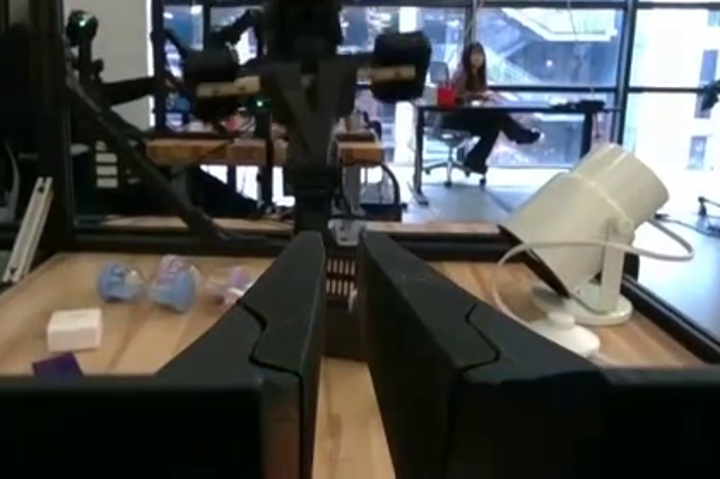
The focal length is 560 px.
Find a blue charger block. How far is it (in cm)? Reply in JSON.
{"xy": [118, 281], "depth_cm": 62.6}
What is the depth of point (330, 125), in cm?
39.7
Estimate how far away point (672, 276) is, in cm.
284.4
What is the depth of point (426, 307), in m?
0.072
